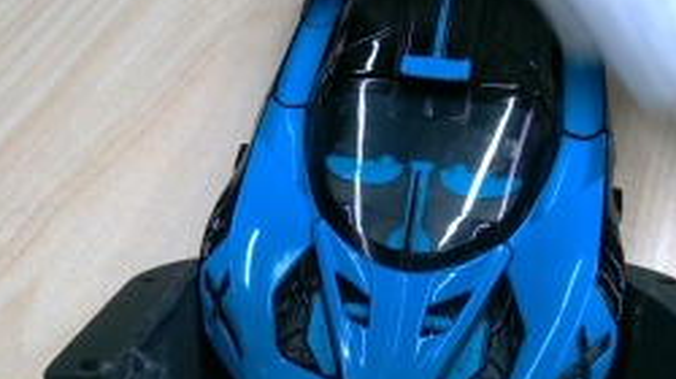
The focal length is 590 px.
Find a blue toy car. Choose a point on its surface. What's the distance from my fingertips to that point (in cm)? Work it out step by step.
Where the fingertips would meet: at (396, 298), depth ≈ 11.4 cm
Blue toy car: at (412, 269), depth ≈ 8.2 cm
Ahead = object depth - fingertip depth = 8.2 - 11.4 = -3.2 cm
Right of the fingertips ≈ 0.0 cm
Down from the fingertips ≈ -0.6 cm
Straight-line distance = sqrt(ahead^2 + right^2 + down^2) = sqrt((-3.2)^2 + 0.0^2 + (-0.6)^2) = 3.3 cm
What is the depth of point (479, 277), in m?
0.08
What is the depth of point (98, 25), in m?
0.16
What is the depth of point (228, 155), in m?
0.14
